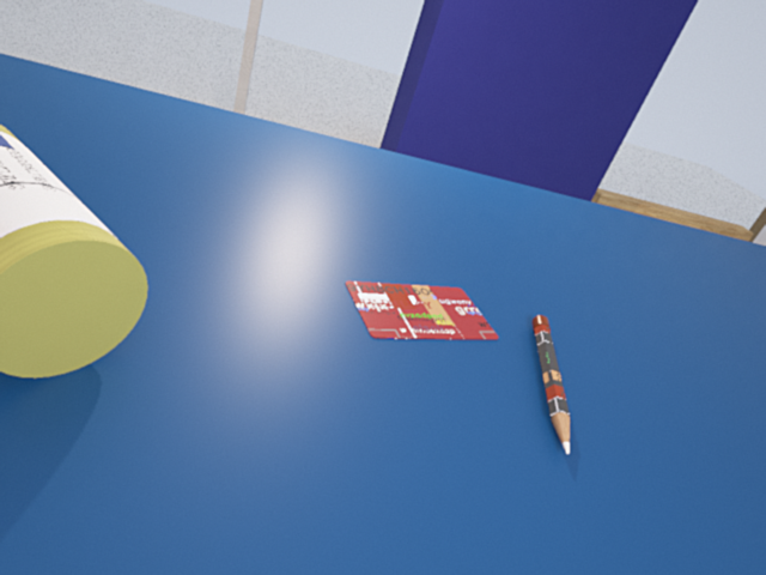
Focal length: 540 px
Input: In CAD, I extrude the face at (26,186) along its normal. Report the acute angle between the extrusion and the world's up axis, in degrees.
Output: 5
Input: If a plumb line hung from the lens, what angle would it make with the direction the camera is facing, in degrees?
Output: 60
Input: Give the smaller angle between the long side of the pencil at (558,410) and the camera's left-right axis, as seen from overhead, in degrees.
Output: 82
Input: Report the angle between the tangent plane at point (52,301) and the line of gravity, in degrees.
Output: 0
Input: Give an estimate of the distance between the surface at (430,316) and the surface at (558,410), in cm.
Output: 9
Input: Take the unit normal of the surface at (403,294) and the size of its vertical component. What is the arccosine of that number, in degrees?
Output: 0
